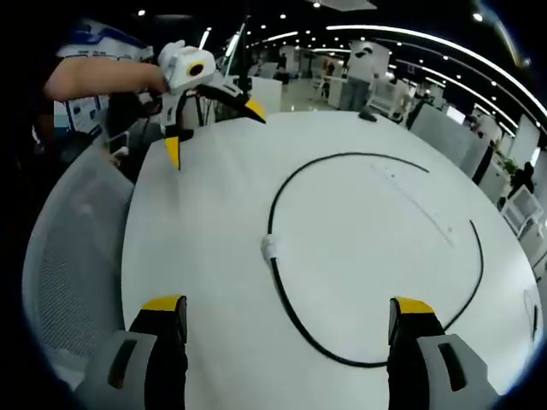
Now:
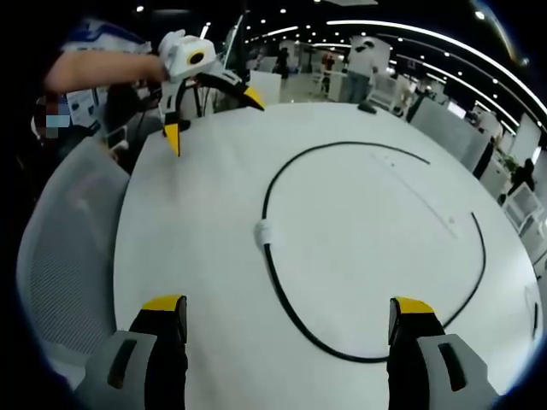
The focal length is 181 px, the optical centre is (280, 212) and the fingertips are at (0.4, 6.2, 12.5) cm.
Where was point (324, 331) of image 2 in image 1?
[326, 338]
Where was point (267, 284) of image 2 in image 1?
[273, 295]
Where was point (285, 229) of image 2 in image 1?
[290, 240]
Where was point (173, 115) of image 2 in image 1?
[173, 128]
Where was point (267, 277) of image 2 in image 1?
[274, 289]
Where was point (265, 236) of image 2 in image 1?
[271, 250]
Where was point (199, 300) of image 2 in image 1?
[201, 306]
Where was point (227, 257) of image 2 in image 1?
[234, 269]
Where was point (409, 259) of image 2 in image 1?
[409, 266]
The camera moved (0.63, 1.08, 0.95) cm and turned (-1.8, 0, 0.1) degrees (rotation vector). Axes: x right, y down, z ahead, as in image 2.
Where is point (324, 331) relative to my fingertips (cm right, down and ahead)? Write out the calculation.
Same point in image 1: (326, 338)
Lens distortion: too large to triangulate
Depth by eye: about 15.4 cm
Right of the camera: about 4.5 cm
Down from the camera: about 12.4 cm
From the fingertips = (right, down, depth) - fingertips = (4.5, 12.4, 15.4) - (0.4, 6.2, 12.5) = (4.1, 6.2, 2.9) cm
Would the fingertips close on that exact spot? no
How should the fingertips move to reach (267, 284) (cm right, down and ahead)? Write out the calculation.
Same point in image 1: (273, 295)
Lens distortion: small
With the camera's turn undone = (273, 295) rotated by (1.8, 0, -0.1) degrees = (273, 288)
Disparity in x = 273 - 267 = 6 px, too small to triangulate
Depth by eye: about 18.9 cm
Right of the camera: about -1.5 cm
Down from the camera: about 8.0 cm
From the fingertips = (right, down, depth) - fingertips = (-1.5, 8.0, 18.9) - (0.4, 6.2, 12.5) = (-1.9, 1.8, 6.4) cm
Would the fingertips close on that exact spot? no
